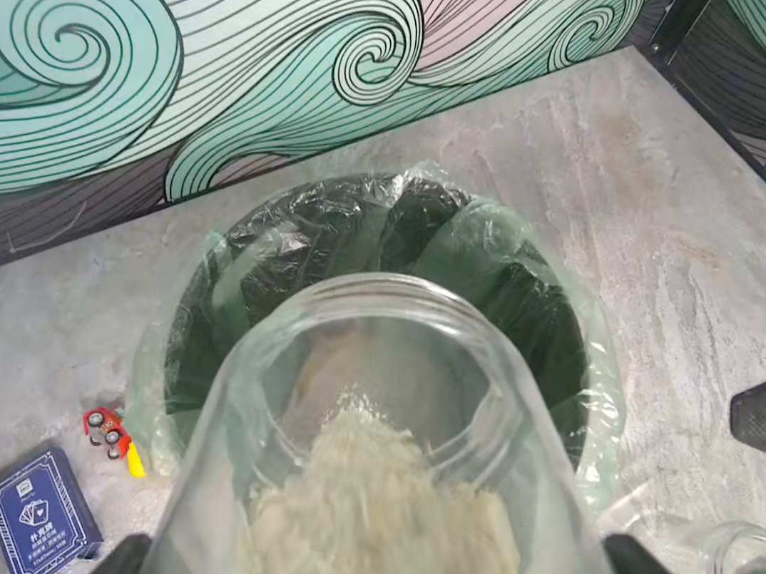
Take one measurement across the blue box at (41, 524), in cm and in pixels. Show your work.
Physical size ≈ 8.8 cm
Edge pixels: (17, 469), (62, 570)
Apparent size = √((62 - 17)² + (570 - 469)²) = 111 px
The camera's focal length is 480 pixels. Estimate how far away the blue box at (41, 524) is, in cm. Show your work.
Depth = focal length · physical size / apparent size = 480 · 8.8 / 111 = 38.1 cm
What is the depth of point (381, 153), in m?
0.596
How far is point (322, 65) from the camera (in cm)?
52.5
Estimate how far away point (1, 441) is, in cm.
43.5
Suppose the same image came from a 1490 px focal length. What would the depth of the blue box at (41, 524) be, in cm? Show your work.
Depth = focal length · physical size / apparent size = 1490 · 8.8 / 111 = 118.1 cm
